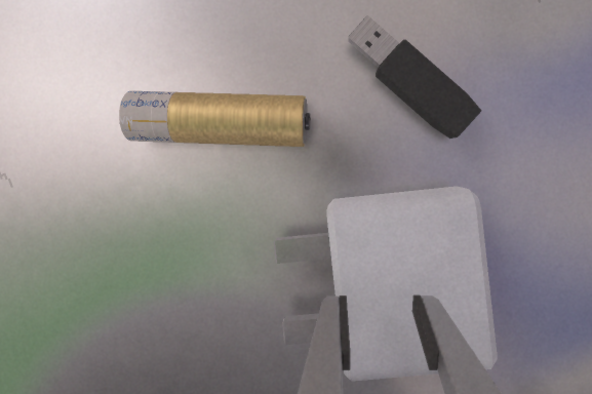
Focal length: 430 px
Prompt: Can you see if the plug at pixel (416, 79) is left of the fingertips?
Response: No

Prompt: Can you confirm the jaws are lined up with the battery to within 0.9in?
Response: No

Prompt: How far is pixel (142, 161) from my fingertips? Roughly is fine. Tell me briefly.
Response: 3in away.

